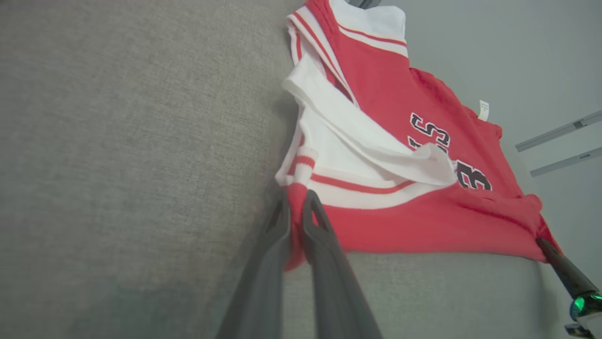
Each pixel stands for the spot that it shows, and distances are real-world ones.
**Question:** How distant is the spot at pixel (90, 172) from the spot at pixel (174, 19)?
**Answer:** about 0.103m

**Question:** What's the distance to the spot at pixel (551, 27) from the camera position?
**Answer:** about 0.574m

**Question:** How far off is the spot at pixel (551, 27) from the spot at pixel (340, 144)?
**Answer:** about 0.873m

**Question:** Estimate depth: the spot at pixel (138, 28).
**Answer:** about 0.120m

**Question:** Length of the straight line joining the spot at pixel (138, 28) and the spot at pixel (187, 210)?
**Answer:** about 0.104m

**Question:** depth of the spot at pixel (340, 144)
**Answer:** about 0.148m

